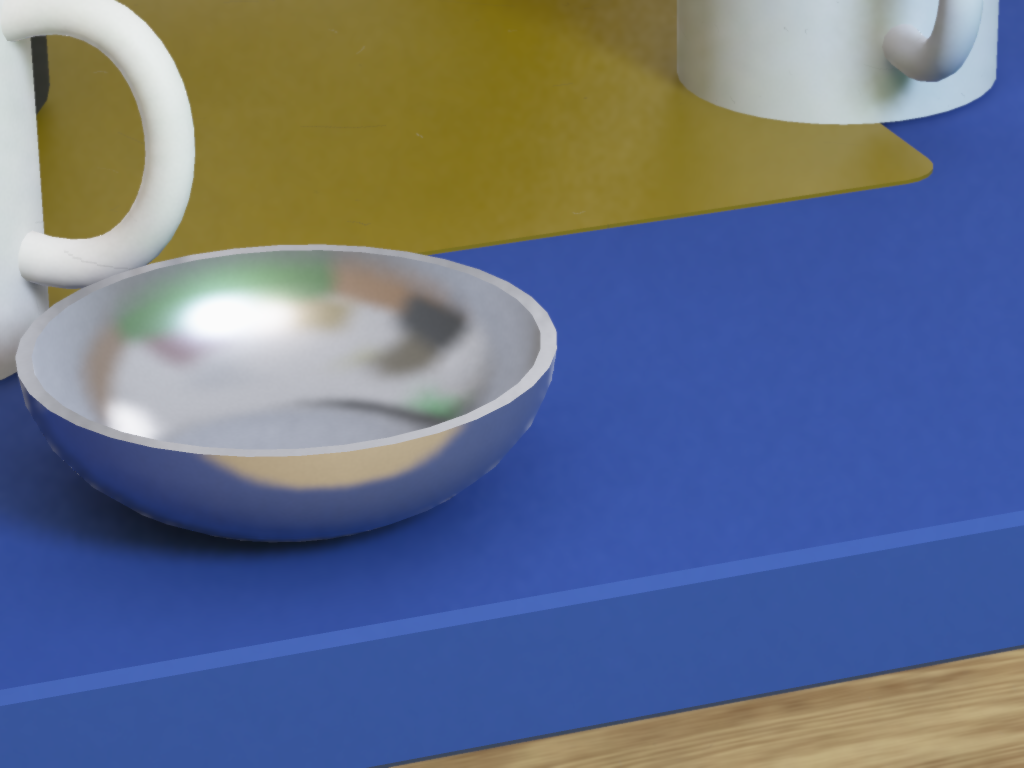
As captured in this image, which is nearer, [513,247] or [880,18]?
[513,247]

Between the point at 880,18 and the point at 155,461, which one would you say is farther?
the point at 880,18

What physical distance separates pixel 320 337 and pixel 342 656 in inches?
4.04

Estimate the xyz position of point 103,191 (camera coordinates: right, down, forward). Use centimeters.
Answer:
(-9.3, -4.4, 86.2)

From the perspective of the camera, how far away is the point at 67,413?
67.8 cm

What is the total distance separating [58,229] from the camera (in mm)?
841

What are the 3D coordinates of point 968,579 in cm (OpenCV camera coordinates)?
(8.4, 3.6, 70.4)

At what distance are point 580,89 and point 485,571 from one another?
0.854 feet

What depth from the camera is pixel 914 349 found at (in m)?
0.77

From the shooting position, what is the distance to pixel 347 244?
830mm

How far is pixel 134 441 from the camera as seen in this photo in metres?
0.67

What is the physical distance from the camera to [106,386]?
28.70 inches

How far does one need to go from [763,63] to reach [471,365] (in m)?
0.19

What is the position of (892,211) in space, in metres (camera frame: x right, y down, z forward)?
(0.085, -0.038, 0.846)

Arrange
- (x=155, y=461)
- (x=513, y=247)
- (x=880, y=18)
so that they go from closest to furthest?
1. (x=155, y=461)
2. (x=513, y=247)
3. (x=880, y=18)

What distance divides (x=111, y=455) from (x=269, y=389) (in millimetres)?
78

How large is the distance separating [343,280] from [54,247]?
0.06m

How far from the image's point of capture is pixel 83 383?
72.4 cm

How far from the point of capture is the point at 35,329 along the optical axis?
0.71 metres

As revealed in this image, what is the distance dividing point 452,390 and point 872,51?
0.20m

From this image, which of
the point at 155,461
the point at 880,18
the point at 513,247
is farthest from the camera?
the point at 880,18

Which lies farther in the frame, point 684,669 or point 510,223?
point 510,223

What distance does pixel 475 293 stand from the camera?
2.413 feet
